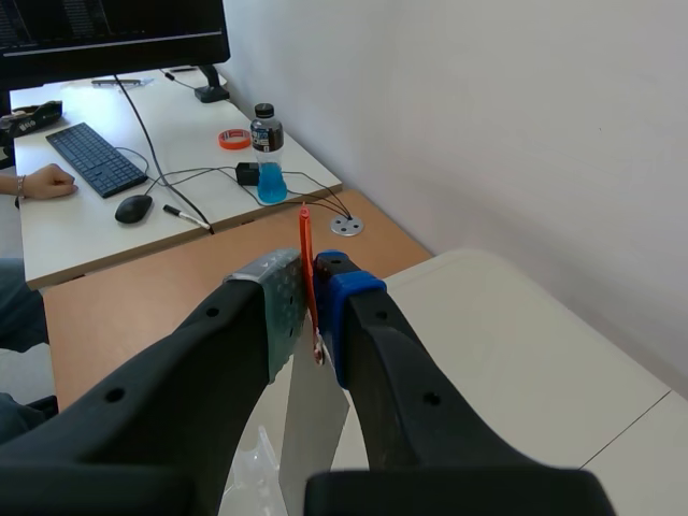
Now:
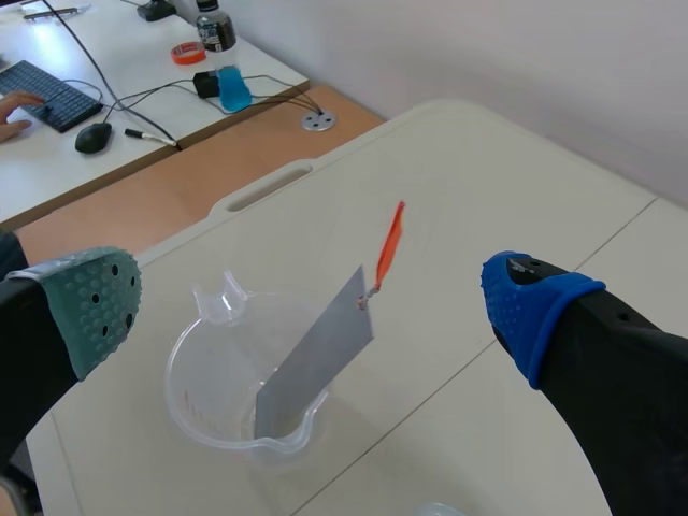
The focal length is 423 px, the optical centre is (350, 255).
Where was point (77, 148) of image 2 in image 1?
[117, 217]
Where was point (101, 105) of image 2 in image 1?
[146, 177]
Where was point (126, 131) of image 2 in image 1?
[165, 207]
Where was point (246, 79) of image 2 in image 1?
[285, 173]
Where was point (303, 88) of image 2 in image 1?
[335, 190]
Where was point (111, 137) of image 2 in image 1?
[149, 210]
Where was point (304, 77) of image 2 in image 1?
[338, 180]
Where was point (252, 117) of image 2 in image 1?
[284, 211]
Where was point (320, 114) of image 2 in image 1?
[349, 219]
